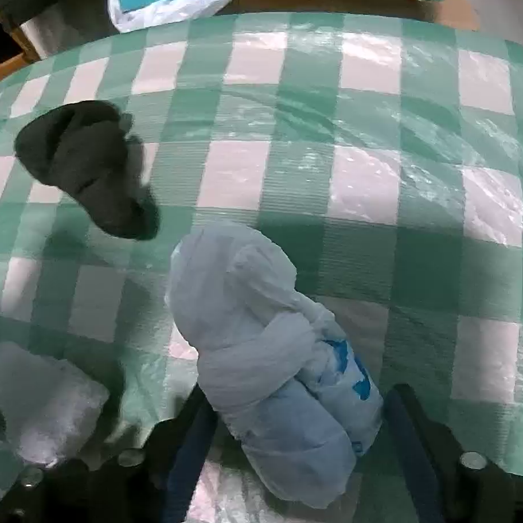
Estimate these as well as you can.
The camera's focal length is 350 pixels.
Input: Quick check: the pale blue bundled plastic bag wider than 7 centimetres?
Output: no
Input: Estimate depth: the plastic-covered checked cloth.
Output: 13.6 centimetres
